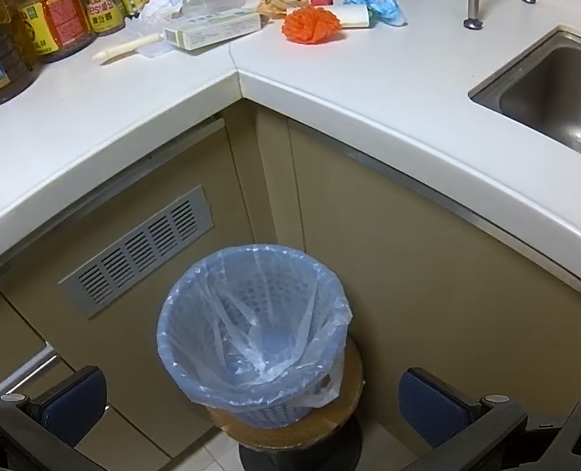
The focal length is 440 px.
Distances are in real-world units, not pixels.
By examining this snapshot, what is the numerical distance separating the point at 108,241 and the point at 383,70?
37.9 centimetres

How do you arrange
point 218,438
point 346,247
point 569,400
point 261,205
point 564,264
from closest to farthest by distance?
point 564,264 → point 569,400 → point 346,247 → point 261,205 → point 218,438

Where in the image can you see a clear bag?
(255, 322)

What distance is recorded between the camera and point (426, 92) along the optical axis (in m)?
0.429

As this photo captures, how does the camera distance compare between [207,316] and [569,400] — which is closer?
[569,400]

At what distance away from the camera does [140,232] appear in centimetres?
54.2

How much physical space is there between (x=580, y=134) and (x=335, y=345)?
1.752ft

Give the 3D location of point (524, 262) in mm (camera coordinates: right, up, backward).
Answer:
(210, -21, -361)

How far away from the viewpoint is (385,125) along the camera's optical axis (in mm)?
393

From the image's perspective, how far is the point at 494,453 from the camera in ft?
0.229

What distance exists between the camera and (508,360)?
1.463 feet

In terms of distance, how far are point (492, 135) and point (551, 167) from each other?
0.063 metres

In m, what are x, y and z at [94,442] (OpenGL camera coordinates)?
(-0.337, -0.359, -0.665)

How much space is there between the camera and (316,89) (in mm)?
453

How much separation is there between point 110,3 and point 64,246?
1.572 feet

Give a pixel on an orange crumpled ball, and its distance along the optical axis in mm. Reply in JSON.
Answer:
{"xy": [311, 23], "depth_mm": 516}

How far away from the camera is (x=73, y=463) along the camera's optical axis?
0.060 meters

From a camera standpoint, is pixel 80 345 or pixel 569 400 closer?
pixel 569 400

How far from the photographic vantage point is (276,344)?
2.316 ft

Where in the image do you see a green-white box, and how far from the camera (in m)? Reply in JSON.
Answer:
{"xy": [210, 29], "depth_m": 0.545}
